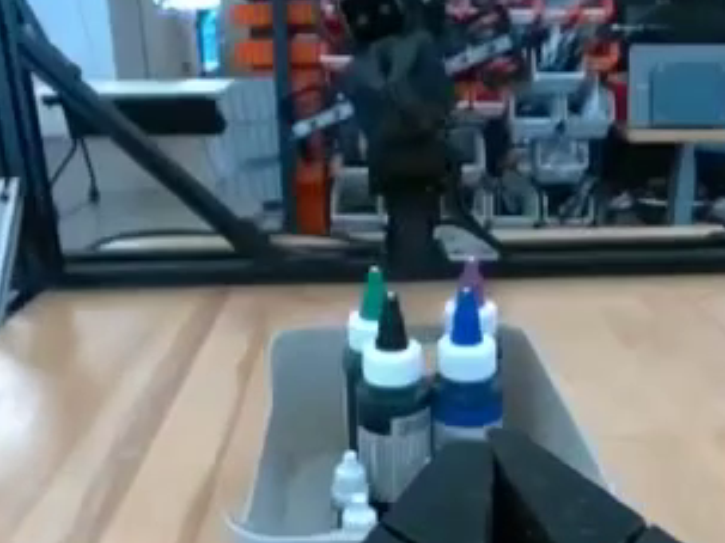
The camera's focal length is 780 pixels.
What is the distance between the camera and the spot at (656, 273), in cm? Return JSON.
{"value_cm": 74}
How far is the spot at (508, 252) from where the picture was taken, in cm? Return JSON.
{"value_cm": 76}
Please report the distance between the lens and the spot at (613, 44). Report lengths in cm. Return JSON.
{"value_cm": 226}
